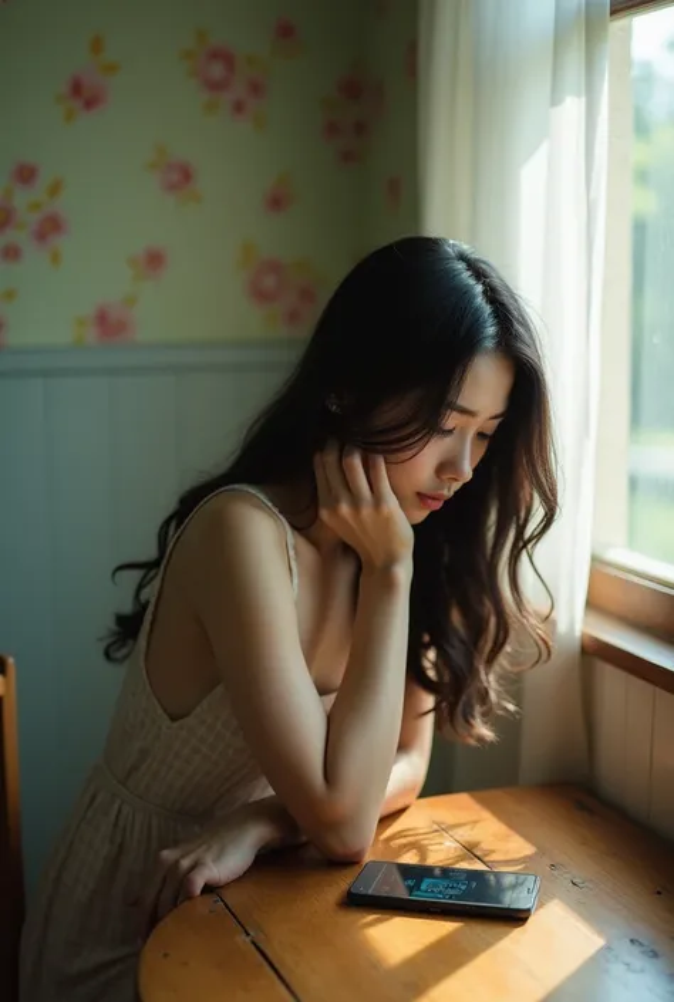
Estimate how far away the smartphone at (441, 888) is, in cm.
134.7
